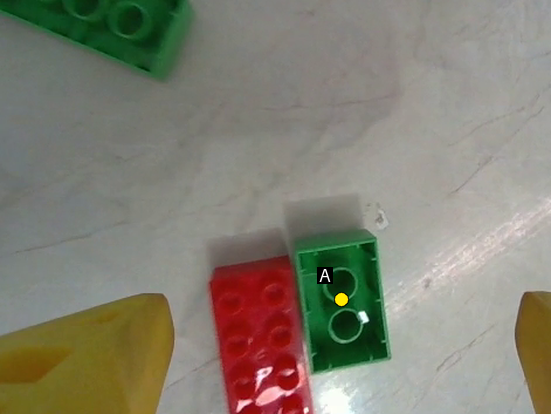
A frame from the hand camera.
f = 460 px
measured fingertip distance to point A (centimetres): 8.3
